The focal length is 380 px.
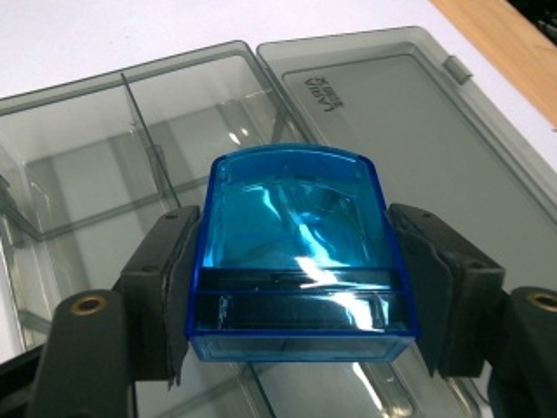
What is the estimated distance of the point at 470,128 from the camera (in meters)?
0.25

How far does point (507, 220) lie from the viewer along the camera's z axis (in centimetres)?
21.8

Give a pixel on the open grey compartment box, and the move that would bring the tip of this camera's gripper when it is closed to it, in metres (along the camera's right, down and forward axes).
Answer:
(60,175), offset (-0.117, -0.024, 0.078)

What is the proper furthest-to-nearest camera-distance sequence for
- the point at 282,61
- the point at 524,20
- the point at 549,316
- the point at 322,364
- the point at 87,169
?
the point at 524,20, the point at 282,61, the point at 87,169, the point at 322,364, the point at 549,316

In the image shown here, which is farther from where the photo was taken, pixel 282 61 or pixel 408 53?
pixel 408 53

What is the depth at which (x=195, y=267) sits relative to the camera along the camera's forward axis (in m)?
0.08

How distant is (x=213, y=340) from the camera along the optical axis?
7.8 cm

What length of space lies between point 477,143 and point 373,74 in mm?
80

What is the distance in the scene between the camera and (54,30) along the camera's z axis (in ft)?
0.77

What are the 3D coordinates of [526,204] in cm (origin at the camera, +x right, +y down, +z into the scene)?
(14.4, -0.3, 22.5)

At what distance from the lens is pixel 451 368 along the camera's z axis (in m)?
0.08

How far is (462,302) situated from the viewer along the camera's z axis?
71mm

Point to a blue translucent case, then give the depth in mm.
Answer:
[300, 251], 88 mm

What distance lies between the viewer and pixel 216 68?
19.8 cm

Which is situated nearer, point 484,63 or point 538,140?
point 538,140

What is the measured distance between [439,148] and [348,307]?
7.24 inches

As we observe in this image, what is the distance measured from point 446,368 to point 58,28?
28.0 cm

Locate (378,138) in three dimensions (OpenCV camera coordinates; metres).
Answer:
(0.060, -0.043, 0.231)

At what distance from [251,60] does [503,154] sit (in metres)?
0.17
